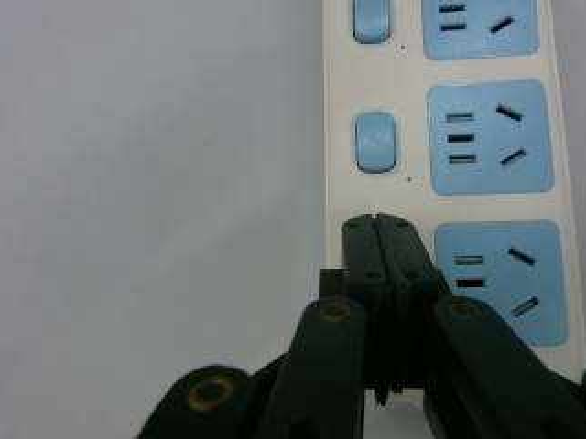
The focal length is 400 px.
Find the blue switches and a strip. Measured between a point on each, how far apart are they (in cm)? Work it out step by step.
Blue switches: at (376, 139), depth: about 12.0 cm
Strip: at (489, 138), depth: about 11.8 cm
Offset across the image: about 3.4 cm
Depth offset = 12.0 - 11.8 = 0.2 cm
Total distance = sqrt(offset across the image^2 + depth offset^2) = sqrt(3.4^2 + 0.2^2) = 3.4 cm
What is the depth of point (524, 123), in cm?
11.8
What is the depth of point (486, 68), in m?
0.122
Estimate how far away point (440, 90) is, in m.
0.122
